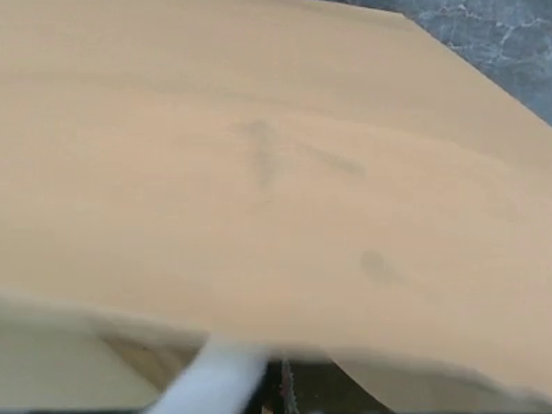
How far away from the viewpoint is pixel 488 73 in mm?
304

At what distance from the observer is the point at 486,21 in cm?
29.4

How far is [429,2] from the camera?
0.290 m

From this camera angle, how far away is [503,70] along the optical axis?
304mm

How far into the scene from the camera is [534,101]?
12.23 inches
